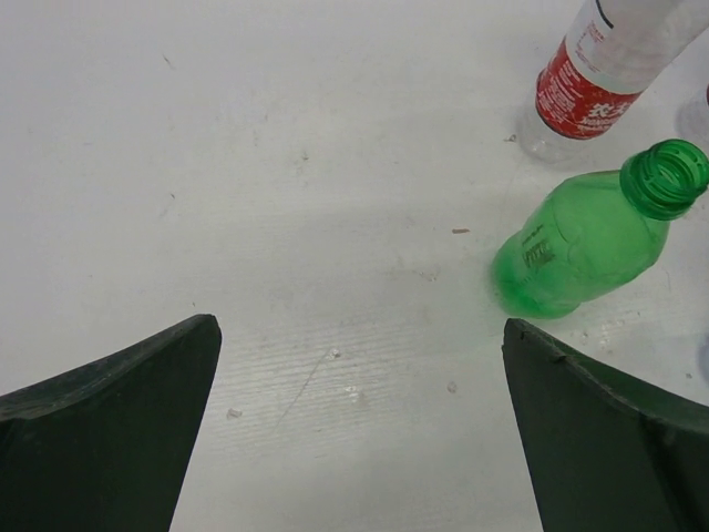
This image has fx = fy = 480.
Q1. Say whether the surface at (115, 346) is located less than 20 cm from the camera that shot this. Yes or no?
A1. no

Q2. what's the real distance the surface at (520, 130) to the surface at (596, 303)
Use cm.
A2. It's about 14.2 cm.

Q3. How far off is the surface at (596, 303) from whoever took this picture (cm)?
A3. Depth: 32.8 cm.

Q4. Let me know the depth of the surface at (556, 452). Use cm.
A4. Its depth is about 10.2 cm.

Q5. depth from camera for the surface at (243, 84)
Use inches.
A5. 14.6 in or so.

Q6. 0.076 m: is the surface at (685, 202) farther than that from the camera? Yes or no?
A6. yes

